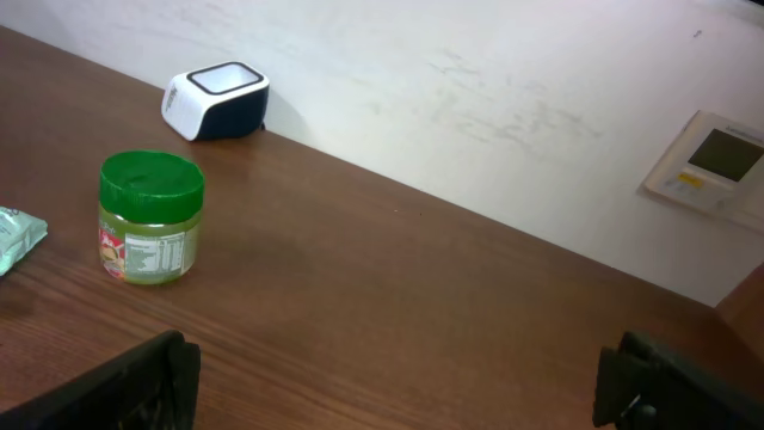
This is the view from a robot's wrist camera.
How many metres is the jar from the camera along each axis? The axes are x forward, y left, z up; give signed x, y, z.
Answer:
0.267, 0.157, 0.023
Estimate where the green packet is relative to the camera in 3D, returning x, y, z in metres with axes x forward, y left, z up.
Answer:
0.267, 0.248, -0.010
